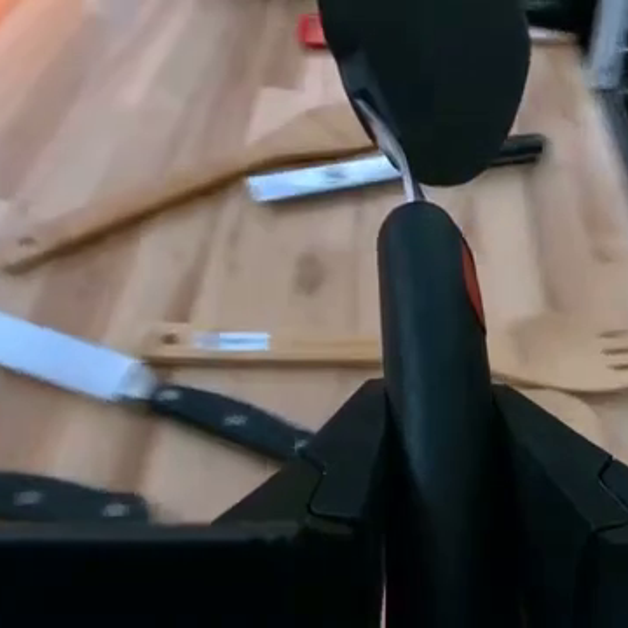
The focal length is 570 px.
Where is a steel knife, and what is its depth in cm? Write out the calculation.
Pixel: (20, 346)
Endpoints: (94, 397), (111, 349)
Size in the image = √((111 - 94)² + (397 - 349)²) = 51 px
Actual size ≈ 2.9 cm
Depth = focal length · actual size / size in the image = 570 · 2.9 / 51 = 32.4 cm
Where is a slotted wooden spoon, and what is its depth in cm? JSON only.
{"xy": [555, 356], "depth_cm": 36.7}
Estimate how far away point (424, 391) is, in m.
0.088
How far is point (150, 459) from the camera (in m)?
0.285
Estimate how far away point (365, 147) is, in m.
0.470
